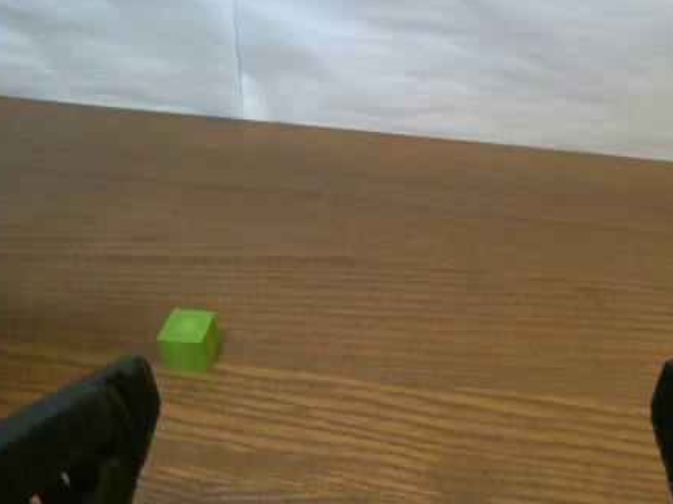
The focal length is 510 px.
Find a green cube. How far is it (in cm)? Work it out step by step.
Pixel: (189, 340)
Opposite edges: (158, 340), (220, 340)
Size in the image = 220 − 158 = 62 px
Real size ≈ 3.5 cm
Depth = focal length × real size / size in the image = 510 × 3.5 / 62 = 28.8 cm
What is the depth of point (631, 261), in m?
0.44
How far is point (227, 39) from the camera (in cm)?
58.9
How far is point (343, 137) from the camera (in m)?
0.62
